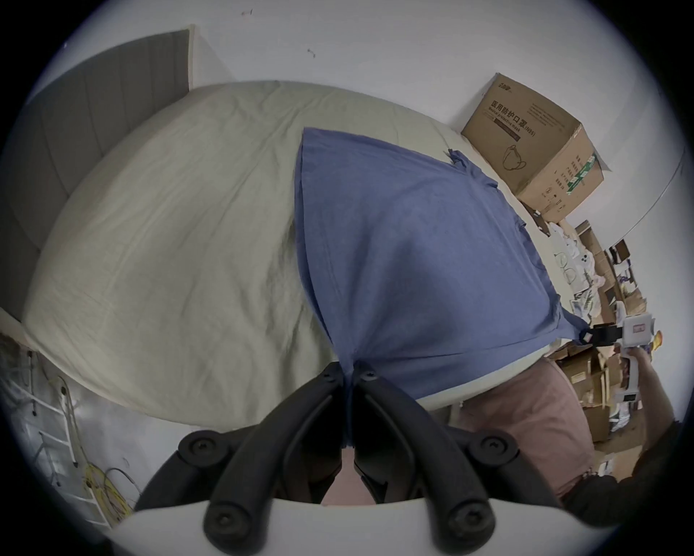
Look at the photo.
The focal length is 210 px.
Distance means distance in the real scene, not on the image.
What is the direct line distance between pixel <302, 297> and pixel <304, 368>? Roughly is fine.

3 inches.

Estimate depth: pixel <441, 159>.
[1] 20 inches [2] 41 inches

[1] 20 inches

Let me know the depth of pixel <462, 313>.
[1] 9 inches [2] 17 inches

[1] 9 inches

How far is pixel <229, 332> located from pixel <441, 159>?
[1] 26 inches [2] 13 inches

[1] 26 inches

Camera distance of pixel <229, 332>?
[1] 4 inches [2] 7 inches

[2] 7 inches

